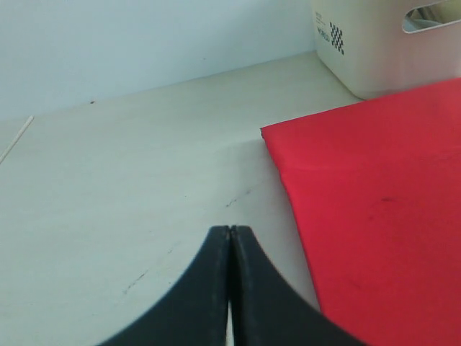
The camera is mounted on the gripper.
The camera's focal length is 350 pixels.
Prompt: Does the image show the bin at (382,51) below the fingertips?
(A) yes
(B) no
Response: (B) no

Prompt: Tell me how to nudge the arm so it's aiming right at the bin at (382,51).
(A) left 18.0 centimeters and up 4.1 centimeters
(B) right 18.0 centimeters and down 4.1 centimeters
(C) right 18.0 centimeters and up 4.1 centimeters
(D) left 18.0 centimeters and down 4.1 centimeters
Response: (C) right 18.0 centimeters and up 4.1 centimeters

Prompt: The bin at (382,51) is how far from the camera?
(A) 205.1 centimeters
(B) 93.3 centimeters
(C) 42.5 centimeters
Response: (C) 42.5 centimeters

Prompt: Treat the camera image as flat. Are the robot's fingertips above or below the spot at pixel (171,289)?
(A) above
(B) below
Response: (A) above

